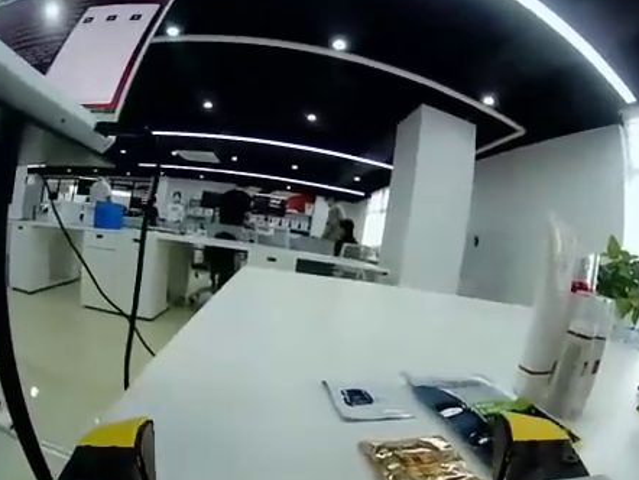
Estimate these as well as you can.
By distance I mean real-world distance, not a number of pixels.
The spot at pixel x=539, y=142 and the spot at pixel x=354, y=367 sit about 355.7 cm from each other.
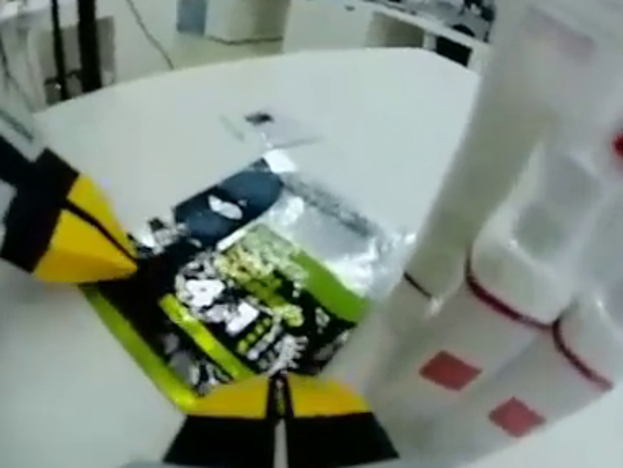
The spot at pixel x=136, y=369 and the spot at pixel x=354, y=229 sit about 15.0 cm from each other.
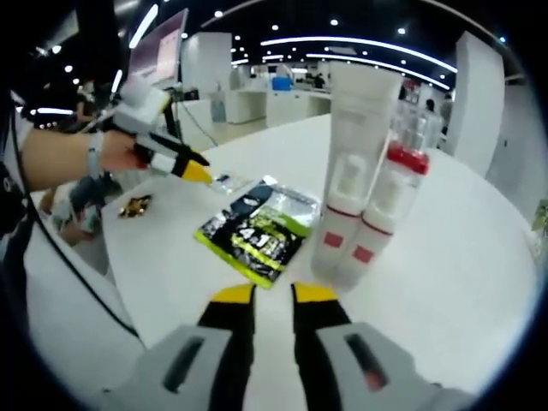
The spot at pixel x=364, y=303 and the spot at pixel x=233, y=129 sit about 326.4 cm from each other.
